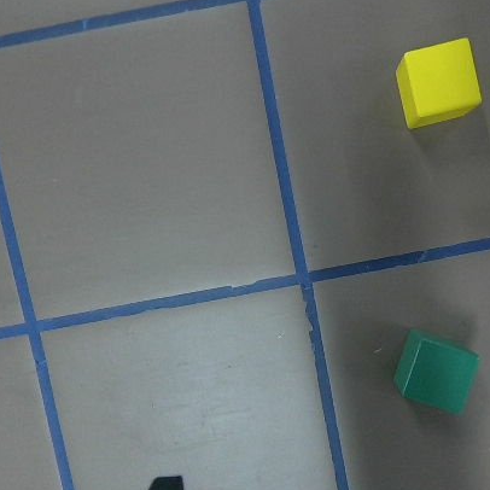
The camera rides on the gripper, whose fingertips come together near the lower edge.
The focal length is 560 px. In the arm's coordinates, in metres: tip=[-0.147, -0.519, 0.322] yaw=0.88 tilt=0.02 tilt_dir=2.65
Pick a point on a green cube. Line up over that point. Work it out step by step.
Green cube: pixel (437, 369)
Where the gripper would land: (323, 319)
Gap right in the image ≈ 0.087 m
Gap up in the image ≈ -0.033 m
Image right, in the arm's axes = (cos(yaw), sin(yaw)) = (cos(0.88), sin(0.88)) = (0.637, 0.771)
Image up, in the arm's axes = (-sin(yaw), cos(yaw)) = (-0.771, 0.637)
Move = gap right · image right + gap up · image up = 0.087 · (0.637, 0.771) + (-0.033) · (-0.771, 0.637) = (0.081, 0.046) m
Target = tip + move = (-0.147, -0.519) + (0.081, 0.046) = (-0.066, -0.473) m
Length of the move = √(0.081² + 0.046²) = 0.093 m
Already lined up (within 0.02 m)? 0.093 ≥ 0.02, so no
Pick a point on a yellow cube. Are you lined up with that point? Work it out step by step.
Yellow cube: pixel (437, 76)
Where the gripper would land: (323, 319)
Gap right in the image ≈ 0.086 m
Gap up in the image ≈ 0.190 m
Image right, in the arm's axes = (cos(yaw), sin(yaw)) = (cos(0.88), sin(0.88)) = (0.637, 0.771)
Image up, in the arm's axes = (-sin(yaw), cos(yaw)) = (-0.771, 0.637)
Move = gap right · image right + gap up · image up = 0.086 · (0.637, 0.771) + 0.190 · (-0.771, 0.637) = (-0.092, 0.187) m
Target = tip + move = (-0.147, -0.519) + (-0.092, 0.187) = (-0.239, -0.332) m
Length of the move = √((-0.092)² + 0.187²) = 0.208 m
Lined up (within 0.02 m)? 0.208 ≥ 0.02, so no
